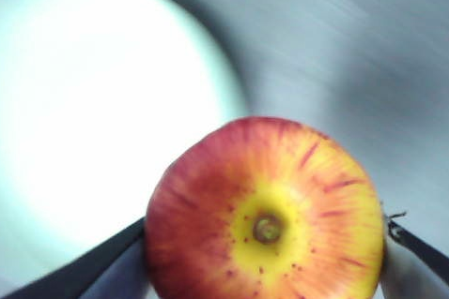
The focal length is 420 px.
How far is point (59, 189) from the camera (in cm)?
29.3
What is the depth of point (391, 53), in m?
0.255
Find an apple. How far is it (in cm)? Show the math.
Position in the image: (265, 225)
Endpoints: (146, 248), (381, 220)
Apparent size = √((381 - 146)² + (248 - 220)²) = 237 px
True size ≈ 6.3 cm
Distance = focal length × true size / apparent size = 420 × 6.3 / 237 = 11.2 cm
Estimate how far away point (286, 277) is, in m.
0.107
